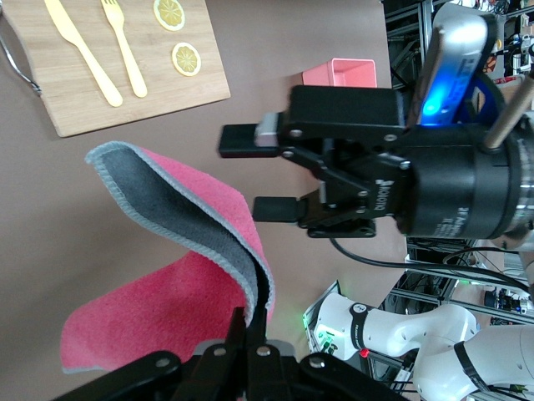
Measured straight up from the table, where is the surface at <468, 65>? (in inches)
19.7 in
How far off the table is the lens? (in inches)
21.5 in
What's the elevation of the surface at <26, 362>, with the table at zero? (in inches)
0.0 in
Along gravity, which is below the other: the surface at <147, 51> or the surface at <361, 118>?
The surface at <147, 51>
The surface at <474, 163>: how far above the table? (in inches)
19.7 in
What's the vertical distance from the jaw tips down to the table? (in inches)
16.9 in
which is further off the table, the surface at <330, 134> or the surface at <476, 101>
The surface at <476, 101>
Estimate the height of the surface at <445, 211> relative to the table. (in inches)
19.1 in
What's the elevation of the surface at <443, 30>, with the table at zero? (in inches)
19.4 in
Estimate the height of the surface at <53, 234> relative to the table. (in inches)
0.0 in
